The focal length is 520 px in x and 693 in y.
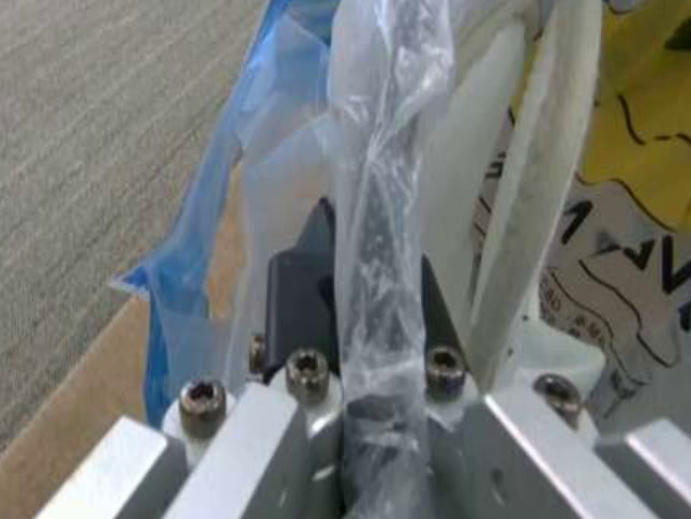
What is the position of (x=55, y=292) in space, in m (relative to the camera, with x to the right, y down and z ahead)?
(-0.357, 0.030, 0.617)

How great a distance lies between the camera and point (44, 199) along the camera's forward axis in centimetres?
70.5

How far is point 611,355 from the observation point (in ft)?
0.863

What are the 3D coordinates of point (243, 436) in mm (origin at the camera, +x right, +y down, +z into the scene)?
(-16, 20, 80)

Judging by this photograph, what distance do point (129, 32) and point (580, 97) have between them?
1.027 m

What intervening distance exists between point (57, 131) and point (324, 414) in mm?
852

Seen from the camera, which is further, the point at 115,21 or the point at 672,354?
the point at 115,21

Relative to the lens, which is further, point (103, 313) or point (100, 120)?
point (100, 120)

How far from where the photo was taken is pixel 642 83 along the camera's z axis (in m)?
0.200

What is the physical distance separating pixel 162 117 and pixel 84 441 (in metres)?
0.459

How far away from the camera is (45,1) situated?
1.026m

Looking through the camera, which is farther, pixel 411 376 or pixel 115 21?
pixel 115 21

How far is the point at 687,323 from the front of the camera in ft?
0.766

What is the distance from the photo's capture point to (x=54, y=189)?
0.718 metres

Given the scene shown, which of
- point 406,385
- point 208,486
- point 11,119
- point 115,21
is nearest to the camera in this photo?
point 208,486

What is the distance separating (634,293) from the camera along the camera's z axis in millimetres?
247

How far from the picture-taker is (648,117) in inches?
8.14

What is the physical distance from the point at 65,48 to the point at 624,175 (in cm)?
98.7

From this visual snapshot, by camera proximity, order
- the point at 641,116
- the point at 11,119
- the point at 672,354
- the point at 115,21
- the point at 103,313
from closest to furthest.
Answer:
1. the point at 641,116
2. the point at 672,354
3. the point at 103,313
4. the point at 11,119
5. the point at 115,21

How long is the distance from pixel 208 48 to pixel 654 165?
90.6 cm

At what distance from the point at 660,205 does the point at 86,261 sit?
629 millimetres

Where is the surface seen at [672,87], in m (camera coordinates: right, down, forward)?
(0.114, -0.046, 0.197)

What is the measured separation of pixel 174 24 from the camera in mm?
1032
